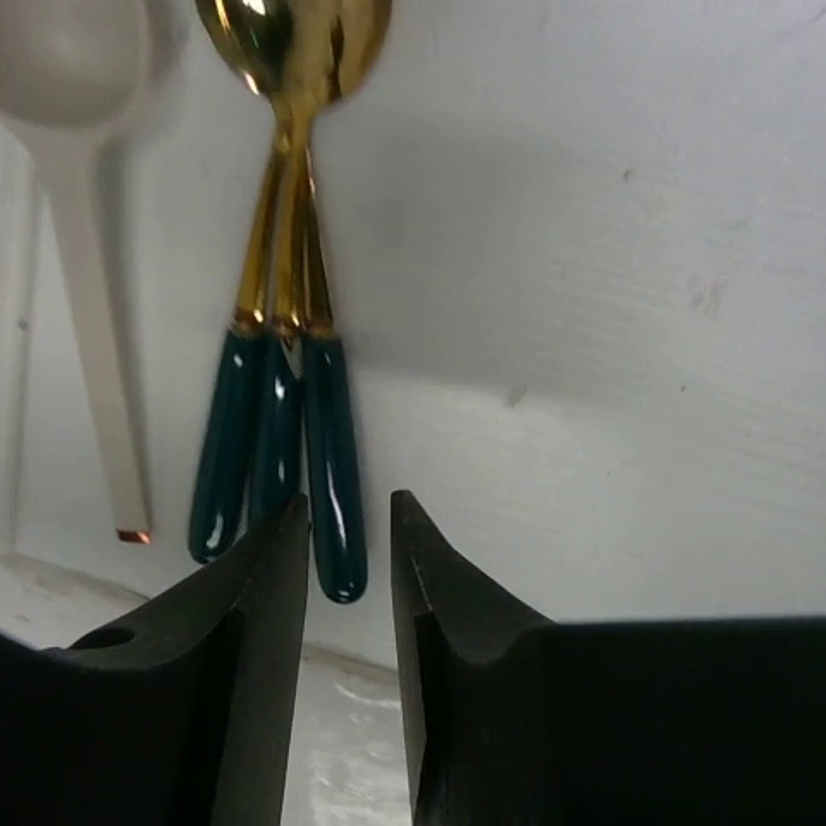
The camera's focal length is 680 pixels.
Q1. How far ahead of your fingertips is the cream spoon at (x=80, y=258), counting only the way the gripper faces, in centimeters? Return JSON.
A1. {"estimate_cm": 6.0}

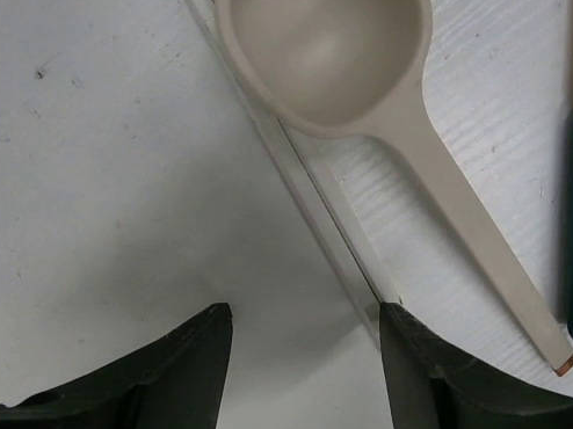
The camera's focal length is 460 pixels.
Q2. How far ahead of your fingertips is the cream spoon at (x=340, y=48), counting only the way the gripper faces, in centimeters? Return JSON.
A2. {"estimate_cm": 3.3}

